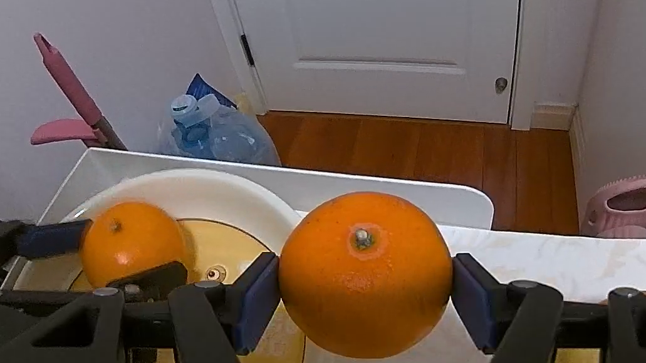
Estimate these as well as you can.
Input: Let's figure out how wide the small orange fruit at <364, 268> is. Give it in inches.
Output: 1.9 in
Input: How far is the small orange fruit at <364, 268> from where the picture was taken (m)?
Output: 0.121 m
